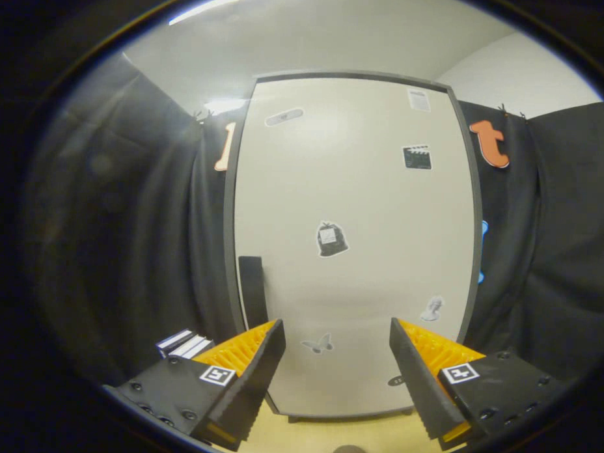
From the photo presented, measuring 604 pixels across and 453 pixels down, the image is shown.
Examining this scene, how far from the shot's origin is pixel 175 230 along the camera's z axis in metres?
0.893

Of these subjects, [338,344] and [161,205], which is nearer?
[338,344]

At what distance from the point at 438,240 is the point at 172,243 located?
1019 millimetres

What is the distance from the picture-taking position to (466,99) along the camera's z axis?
69.5cm

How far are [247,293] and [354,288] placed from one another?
0.476 ft

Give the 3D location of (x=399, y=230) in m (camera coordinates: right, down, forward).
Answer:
(0.131, 0.005, 0.266)

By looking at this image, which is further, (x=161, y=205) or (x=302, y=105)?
(x=161, y=205)

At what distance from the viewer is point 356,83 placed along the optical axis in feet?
0.907

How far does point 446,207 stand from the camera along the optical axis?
0.257 metres

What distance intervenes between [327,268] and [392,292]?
103 mm

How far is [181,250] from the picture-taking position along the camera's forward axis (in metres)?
0.912

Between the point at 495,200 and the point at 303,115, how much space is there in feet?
2.998

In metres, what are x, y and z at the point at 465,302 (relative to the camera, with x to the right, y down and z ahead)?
(0.259, 0.143, 0.250)

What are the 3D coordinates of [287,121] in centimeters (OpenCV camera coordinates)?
(-3.0, -18.2, 28.8)

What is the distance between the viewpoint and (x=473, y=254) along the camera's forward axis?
0.820 feet

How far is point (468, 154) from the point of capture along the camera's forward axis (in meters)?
0.250

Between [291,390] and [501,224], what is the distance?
1.046m

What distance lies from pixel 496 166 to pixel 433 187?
2.544 ft

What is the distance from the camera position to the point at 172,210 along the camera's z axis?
88.5cm

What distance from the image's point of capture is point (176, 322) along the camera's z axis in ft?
2.616
